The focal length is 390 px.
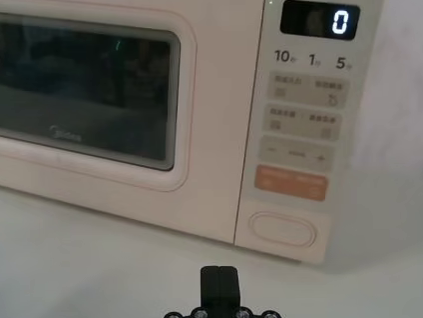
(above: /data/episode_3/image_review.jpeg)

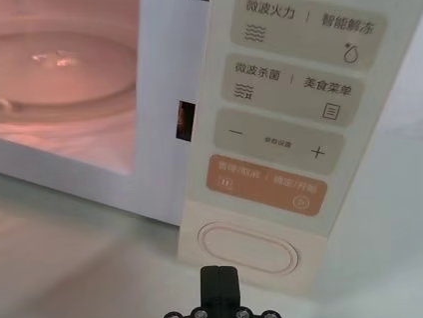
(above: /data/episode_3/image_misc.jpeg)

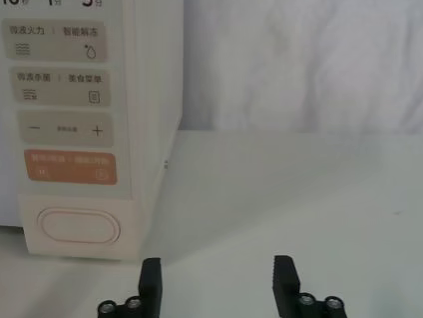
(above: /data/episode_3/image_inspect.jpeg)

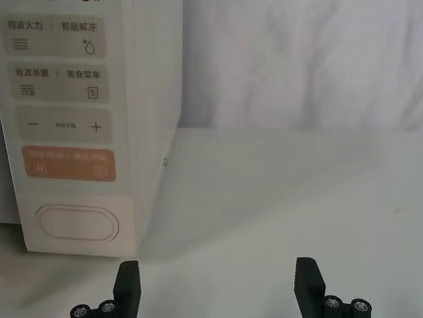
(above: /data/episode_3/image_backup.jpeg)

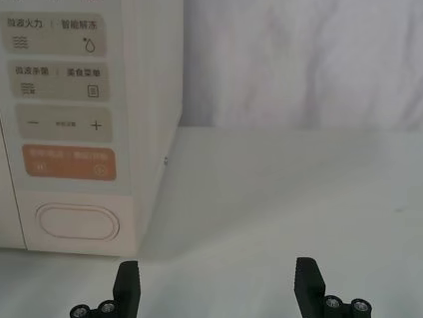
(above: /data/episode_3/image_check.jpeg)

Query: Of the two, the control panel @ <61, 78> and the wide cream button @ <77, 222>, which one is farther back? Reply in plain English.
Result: The wide cream button is the more distant one.
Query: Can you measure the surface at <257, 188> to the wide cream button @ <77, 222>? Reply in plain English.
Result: The distance is about 19 cm.
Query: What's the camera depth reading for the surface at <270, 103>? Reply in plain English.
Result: It's 59 cm away.
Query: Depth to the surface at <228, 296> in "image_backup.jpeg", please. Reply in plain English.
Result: The camera is 27 cm from the surface at <228, 296> in "image_backup.jpeg".
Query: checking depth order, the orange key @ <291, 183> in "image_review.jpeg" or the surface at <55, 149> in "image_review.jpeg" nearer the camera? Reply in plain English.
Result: That's the orange key @ <291, 183> in "image_review.jpeg".
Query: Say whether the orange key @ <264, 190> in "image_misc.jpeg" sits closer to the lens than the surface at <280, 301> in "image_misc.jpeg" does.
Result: yes
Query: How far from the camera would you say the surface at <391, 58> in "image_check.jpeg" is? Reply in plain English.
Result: I'd estimate 56 cm.
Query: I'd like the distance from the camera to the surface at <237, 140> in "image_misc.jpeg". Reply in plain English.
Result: Approximately 19 cm.
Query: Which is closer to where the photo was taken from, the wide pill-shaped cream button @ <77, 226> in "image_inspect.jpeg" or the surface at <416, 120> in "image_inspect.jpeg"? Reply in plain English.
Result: The wide pill-shaped cream button @ <77, 226> in "image_inspect.jpeg" is closest.
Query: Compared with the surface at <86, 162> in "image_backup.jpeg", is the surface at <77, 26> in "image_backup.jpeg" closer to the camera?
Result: yes
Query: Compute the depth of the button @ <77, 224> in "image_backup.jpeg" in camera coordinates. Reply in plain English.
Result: Roughly 27 cm from the viewpoint.
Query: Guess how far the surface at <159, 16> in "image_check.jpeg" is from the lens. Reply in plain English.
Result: I'd estimate 29 cm.
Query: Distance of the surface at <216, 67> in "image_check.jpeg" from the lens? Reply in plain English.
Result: Around 57 cm.
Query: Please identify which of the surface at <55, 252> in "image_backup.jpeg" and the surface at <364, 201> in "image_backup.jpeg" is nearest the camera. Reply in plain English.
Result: The surface at <55, 252> in "image_backup.jpeg", I think.
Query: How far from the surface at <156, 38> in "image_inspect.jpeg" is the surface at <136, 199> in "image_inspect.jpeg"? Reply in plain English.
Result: They're about 12 cm apart.
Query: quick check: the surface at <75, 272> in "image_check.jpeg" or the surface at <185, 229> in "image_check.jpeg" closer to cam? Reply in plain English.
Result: the surface at <75, 272> in "image_check.jpeg"
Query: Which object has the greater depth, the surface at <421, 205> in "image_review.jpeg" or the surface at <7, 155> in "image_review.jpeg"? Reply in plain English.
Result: The surface at <421, 205> in "image_review.jpeg" is the more distant one.
